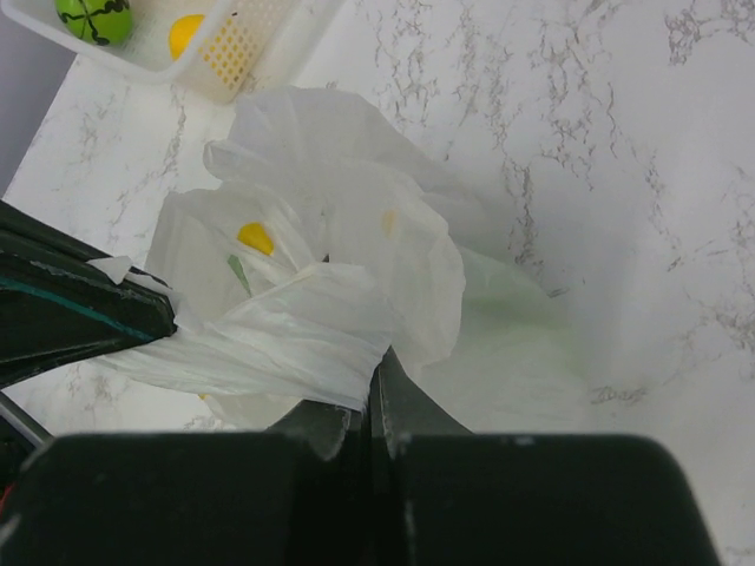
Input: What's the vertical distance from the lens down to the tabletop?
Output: It's 388 millimeters up.
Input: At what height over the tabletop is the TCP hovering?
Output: The tips are 247 millimeters up.
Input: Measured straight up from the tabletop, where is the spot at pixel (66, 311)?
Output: Its height is 306 millimeters.
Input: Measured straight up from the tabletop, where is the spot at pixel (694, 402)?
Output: Its height is 0 millimeters.
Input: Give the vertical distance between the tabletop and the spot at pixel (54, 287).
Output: Its height is 311 millimeters.
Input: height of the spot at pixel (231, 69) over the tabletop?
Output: Its height is 37 millimeters.
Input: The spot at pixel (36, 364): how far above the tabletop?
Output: It's 302 millimeters up.
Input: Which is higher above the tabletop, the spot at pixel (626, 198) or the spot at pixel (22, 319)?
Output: It's the spot at pixel (22, 319).
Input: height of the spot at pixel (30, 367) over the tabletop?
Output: It's 303 millimeters up.
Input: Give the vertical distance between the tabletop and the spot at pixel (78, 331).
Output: Its height is 301 millimeters.
